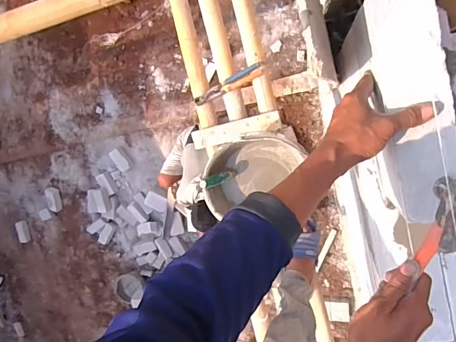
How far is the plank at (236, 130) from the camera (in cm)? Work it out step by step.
Endpoints: (193, 141), (280, 119)
Actual span ≈ 27.0 cm
Span in pixels = √((280 - 193)² + (141 - 119)²) = 90 px
Focal length ≈ 370 px
Depth = focal length × actual span / span in pixels = 370 × 27.0 / 90 = 111.0 cm
